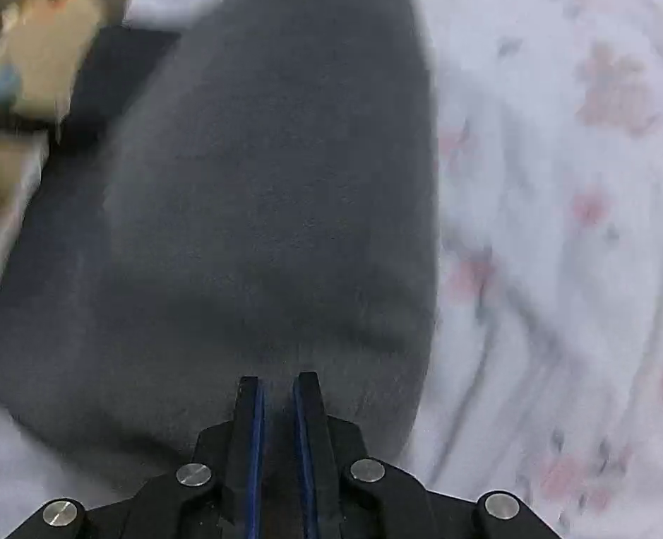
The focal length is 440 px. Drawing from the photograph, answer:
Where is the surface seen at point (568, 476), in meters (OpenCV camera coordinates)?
(0.098, 0.080, 0.141)

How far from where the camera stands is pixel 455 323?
0.181 m

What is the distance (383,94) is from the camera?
0.142 metres

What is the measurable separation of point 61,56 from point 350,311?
6.456ft

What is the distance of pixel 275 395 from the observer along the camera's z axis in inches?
4.82

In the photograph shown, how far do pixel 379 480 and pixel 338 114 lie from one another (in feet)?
0.377

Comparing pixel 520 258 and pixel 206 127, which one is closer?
pixel 206 127

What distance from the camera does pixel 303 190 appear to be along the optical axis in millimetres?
139

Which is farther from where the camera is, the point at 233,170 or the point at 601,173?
the point at 601,173

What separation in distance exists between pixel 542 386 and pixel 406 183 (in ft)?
0.326

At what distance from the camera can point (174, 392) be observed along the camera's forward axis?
12.9 cm

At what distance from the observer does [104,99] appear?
22.4 cm

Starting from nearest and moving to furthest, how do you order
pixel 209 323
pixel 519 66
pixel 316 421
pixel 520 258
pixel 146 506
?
pixel 146 506 → pixel 316 421 → pixel 209 323 → pixel 520 258 → pixel 519 66

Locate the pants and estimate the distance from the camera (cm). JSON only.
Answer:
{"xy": [264, 178], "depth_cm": 14.1}

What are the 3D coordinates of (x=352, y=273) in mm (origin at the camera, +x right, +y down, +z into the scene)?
(7, 1, 134)

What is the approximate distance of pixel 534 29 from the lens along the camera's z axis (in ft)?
0.760

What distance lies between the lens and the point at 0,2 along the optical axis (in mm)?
1681

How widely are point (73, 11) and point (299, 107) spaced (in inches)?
90.91
